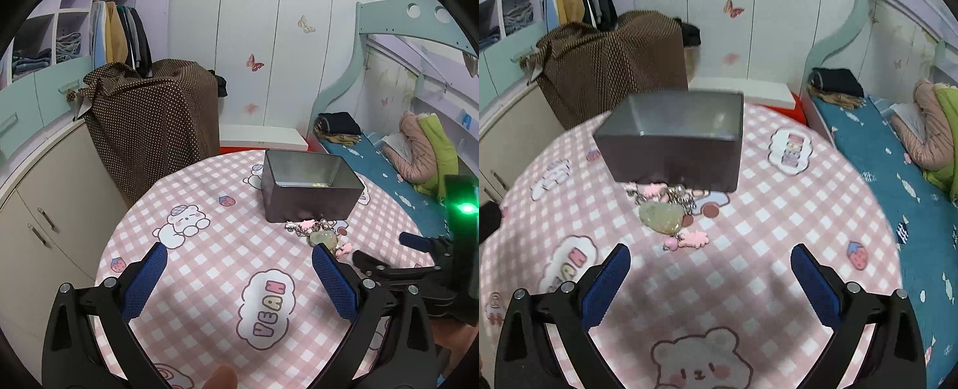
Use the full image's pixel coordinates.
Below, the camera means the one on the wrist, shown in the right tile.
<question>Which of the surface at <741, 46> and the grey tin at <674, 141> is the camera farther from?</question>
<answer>surface at <741, 46></answer>
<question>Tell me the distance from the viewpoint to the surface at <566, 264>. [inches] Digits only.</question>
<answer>5.8</answer>
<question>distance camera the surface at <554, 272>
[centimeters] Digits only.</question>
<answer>13.9</answer>
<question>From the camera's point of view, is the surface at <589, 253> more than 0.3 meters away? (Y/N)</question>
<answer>N</answer>
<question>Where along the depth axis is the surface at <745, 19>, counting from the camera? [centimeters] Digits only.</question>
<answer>83.5</answer>
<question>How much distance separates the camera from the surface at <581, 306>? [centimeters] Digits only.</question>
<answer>5.4</answer>
